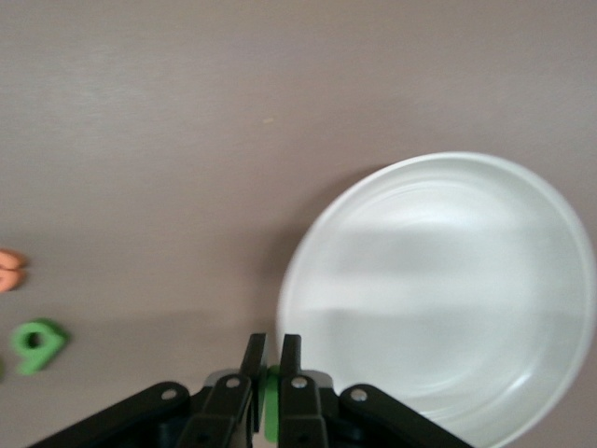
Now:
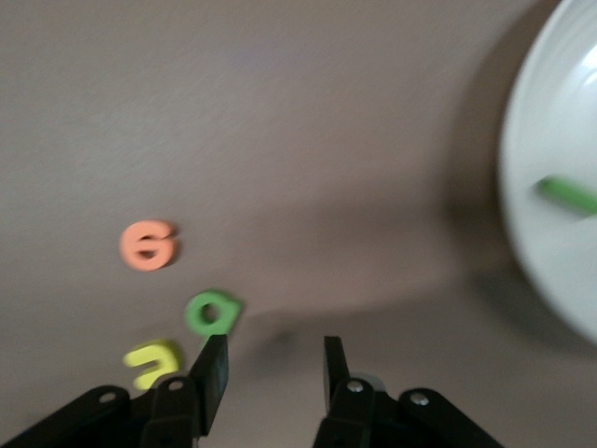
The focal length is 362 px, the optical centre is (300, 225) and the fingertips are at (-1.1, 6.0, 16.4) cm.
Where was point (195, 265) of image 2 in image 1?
[35, 296]
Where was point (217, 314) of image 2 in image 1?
[41, 342]
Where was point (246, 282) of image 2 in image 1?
[77, 320]
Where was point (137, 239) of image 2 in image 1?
out of view
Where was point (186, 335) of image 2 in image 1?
[9, 353]
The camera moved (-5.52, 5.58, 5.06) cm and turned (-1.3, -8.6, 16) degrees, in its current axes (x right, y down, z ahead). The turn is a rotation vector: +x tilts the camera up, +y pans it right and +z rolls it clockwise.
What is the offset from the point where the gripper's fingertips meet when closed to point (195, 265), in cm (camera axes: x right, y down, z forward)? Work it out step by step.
In image 1: (35, 296)
Lens distortion: small
Corrected for the turn = (35, 296) rotated by (1.3, 8.6, -16) degrees = (136, 339)
Parallax in y = 339 - 265 = 74 px
Pixels from centre = 339 - 225 = 114 px
Depth = (focal length * move down - pixels from centre * move ahead) / parallax = (362 * 5.58 - 114 * 5.06) / 74 = (2019.96 - 576.84) / 74 = 1443.12 / 74 = 19.5 cm
Right of the camera = (x - centre x) * depth / focal length = (195 - 300) * 19.5 / 362 = -5.7 cm
Down from the camera = (y - centre y) * depth / focal length = (265 - 225) * 19.5 / 362 = 2.2 cm
From the fingertips = (right, down, depth) - fingertips = (-5.7, 2.2, 19.5) - (-1.1, 6.0, 16.4) = (-4.6, -3.8, 3.1) cm
Between the fingers? no
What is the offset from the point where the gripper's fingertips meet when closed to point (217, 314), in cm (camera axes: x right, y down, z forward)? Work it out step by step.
In image 1: (41, 342)
Lens distortion: small
Corrected for the turn = (41, 342) rotated by (1.3, 8.6, -16) degrees = (153, 378)
Parallax in x = 153 - 217 = -64 px
Pixels from centre = 153 - 300 = -147 px
Depth = (focal length * move right - pixels from centre * move ahead) / parallax = (362 * (-5.52) - (-147) * 5.06) / (-64) = (-1998.24 - (-743.82)) / (-64) = -1254.42 / (-64) = 19.6 cm
Right of the camera = (x - centre x) * depth / focal length = (217 - 300) * 19.6 / 362 = -4.5 cm
Down from the camera = (y - centre y) * depth / focal length = (314 - 225) * 19.6 / 362 = 4.8 cm
From the fingertips = (right, down, depth) - fingertips = (-4.5, 4.8, 19.6) - (-1.1, 6.0, 16.4) = (-3.4, -1.2, 3.2) cm
Between the fingers? no
